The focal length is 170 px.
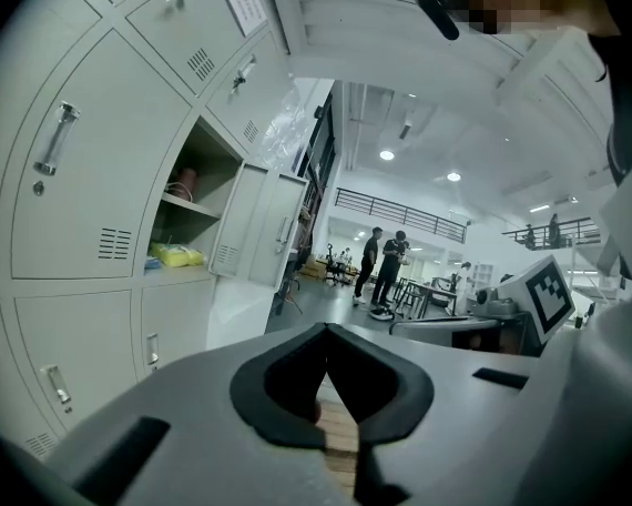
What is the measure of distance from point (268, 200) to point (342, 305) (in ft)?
8.77

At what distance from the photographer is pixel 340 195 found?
5.29 m

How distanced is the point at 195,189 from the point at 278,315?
1.66 metres

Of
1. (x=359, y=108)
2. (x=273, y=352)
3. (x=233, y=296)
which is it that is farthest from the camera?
(x=359, y=108)

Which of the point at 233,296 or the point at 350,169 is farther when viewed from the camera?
the point at 350,169

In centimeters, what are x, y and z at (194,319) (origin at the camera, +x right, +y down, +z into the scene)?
(-43.4, 24.1, 51.5)

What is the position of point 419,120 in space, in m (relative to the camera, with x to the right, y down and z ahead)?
(2.761, -3.524, 3.236)

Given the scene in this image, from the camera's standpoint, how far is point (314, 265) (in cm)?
458.7

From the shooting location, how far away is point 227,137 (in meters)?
0.42

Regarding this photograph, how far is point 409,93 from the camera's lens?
2.64 m

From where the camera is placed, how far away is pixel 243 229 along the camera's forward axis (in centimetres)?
56.5

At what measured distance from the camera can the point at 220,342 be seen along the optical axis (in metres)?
0.62

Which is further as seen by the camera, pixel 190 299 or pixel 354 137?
pixel 354 137

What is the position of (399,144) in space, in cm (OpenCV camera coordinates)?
(264.7, -341.8, 433.8)

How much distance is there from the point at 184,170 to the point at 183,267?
1.274 feet

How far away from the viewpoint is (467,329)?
10.8 centimetres

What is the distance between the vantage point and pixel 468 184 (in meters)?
4.62

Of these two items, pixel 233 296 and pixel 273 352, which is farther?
pixel 233 296

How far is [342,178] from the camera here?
5.42m

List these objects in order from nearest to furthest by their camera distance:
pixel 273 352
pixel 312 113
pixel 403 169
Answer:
pixel 273 352 < pixel 312 113 < pixel 403 169

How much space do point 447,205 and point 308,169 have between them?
5.43 metres

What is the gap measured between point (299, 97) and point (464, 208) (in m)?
7.31

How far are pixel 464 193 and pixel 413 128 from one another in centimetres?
358.3
